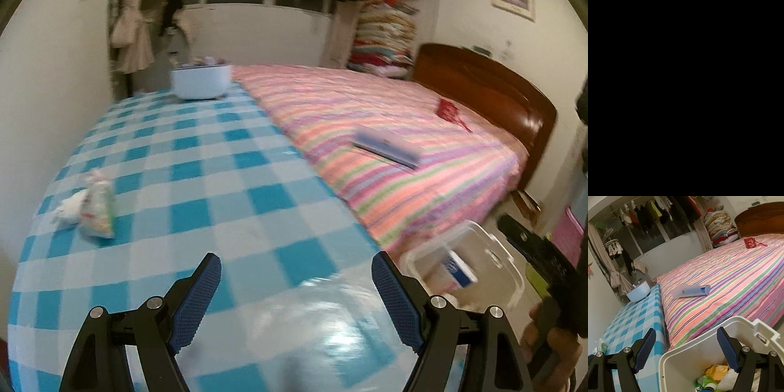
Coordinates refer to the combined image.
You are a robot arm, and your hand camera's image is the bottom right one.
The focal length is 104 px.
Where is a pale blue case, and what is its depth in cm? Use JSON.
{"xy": [691, 291], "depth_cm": 37.9}
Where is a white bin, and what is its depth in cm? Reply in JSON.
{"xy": [679, 356], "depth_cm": 22.0}
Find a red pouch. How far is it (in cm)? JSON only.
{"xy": [750, 243], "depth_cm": 68.7}
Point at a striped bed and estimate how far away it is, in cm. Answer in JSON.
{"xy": [737, 288], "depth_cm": 33.5}
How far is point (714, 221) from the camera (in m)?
1.885
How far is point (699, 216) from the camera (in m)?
1.798
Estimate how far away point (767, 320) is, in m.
0.403
